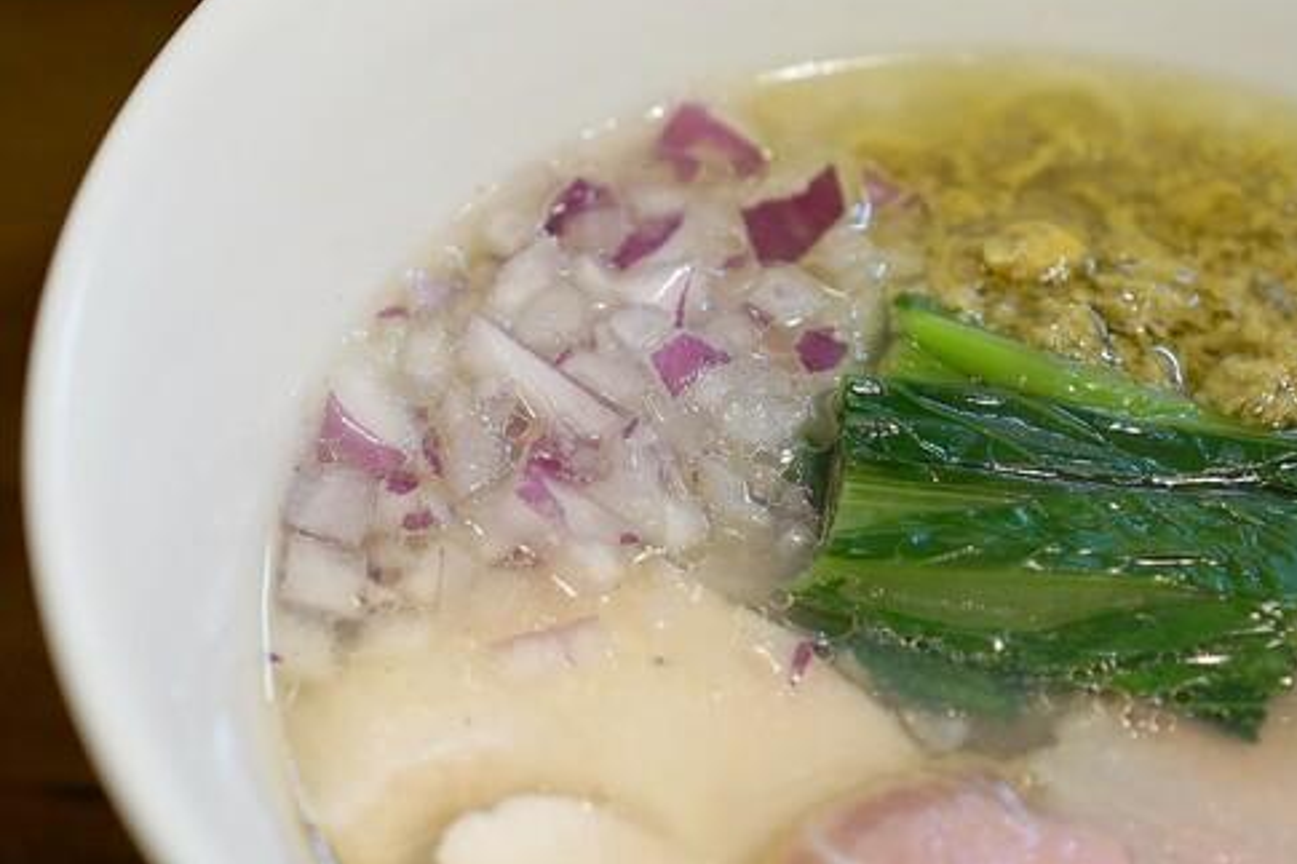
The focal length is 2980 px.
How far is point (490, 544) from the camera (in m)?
0.259
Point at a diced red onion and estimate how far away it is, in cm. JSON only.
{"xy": [536, 381], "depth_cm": 26.8}
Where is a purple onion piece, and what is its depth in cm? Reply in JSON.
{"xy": [707, 143], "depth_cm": 29.4}
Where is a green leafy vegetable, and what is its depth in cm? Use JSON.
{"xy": [1060, 536], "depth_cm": 25.8}
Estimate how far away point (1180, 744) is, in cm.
25.1
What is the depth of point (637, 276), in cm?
28.0
